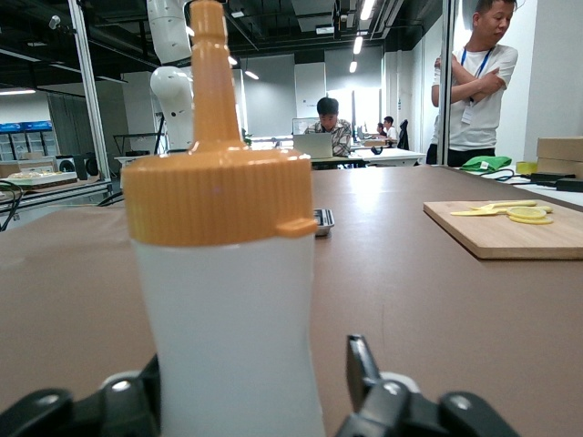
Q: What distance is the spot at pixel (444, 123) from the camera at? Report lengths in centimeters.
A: 165.1 cm
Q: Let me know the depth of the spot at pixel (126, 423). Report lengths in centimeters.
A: 8.9 cm
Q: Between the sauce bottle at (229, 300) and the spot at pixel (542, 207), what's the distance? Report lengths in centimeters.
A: 70.5 cm
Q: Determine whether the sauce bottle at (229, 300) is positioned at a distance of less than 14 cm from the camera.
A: yes
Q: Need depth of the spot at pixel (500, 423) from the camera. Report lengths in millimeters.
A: 93 mm
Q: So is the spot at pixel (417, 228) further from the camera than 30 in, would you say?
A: no
